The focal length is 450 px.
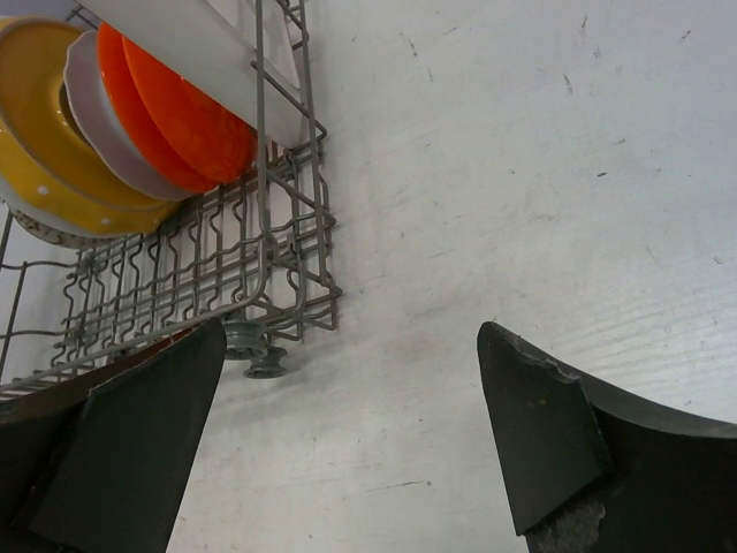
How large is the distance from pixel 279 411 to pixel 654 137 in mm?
294

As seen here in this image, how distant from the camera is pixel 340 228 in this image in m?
0.345

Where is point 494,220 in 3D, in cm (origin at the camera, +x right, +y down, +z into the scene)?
(7.9, -3.9, 28.2)

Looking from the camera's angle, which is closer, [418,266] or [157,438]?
[157,438]

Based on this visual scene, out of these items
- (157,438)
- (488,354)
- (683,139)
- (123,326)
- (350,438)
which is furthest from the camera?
(123,326)

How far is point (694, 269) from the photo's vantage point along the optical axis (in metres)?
0.220

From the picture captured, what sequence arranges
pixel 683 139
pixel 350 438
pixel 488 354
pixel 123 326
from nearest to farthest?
pixel 488 354
pixel 683 139
pixel 350 438
pixel 123 326

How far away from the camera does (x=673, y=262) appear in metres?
0.225

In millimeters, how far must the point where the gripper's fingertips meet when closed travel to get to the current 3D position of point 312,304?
186

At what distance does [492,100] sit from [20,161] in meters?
0.335

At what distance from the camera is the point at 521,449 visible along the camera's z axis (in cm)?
11.1

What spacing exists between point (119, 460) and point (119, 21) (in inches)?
9.08

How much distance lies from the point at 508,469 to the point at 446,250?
0.188 m

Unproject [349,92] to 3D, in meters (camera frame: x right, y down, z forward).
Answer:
(-0.017, -0.162, 0.382)

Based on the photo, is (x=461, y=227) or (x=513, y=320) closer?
(x=513, y=320)

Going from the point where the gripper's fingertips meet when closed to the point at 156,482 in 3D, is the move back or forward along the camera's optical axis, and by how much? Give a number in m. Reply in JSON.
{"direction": "back", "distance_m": 0.046}

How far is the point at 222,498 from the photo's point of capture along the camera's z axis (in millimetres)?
331

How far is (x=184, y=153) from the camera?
13.04 inches

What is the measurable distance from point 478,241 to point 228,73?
19.4 centimetres

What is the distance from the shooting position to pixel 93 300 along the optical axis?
1.608 feet

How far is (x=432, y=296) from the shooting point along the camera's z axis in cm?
28.9

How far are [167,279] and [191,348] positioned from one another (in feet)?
1.132

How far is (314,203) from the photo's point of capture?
315mm

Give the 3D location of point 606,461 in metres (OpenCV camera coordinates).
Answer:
(0.038, 0.028, 0.071)

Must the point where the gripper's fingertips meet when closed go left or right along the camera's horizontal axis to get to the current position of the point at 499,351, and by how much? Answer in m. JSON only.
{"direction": "right", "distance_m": 0.044}

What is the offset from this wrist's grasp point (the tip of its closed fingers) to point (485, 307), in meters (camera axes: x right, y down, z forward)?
(0.076, -0.002, 0.120)
